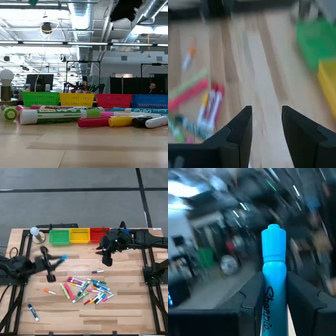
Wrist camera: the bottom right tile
- How far is the blue marker near column 272, row 275 from my fingertips?
- about 16 millimeters
